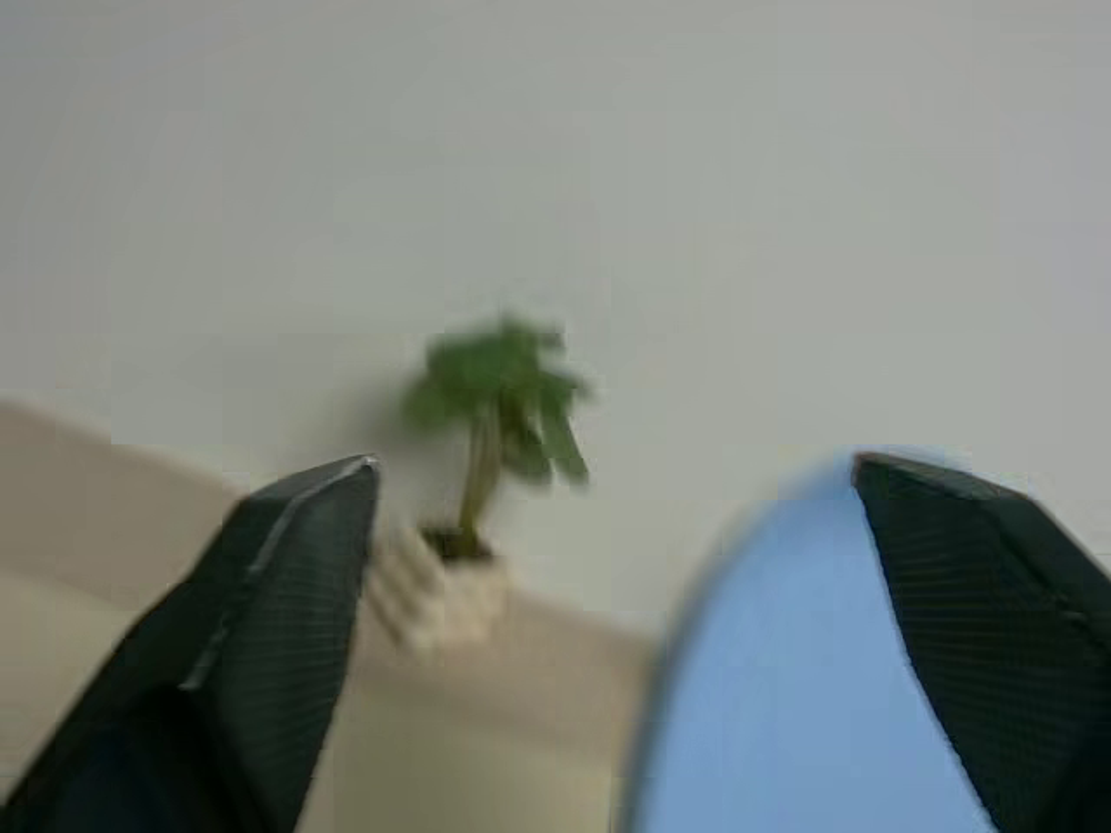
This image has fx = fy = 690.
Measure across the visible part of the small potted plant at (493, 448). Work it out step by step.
Actual size ≈ 27.6 cm
Endpoints: (457, 642), (517, 320)
Apparent size = sqrt((517 - 457)^2 + (642 - 320)^2) = 328 px
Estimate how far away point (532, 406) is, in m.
0.551
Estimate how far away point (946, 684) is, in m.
0.081
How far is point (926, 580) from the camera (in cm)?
8.5
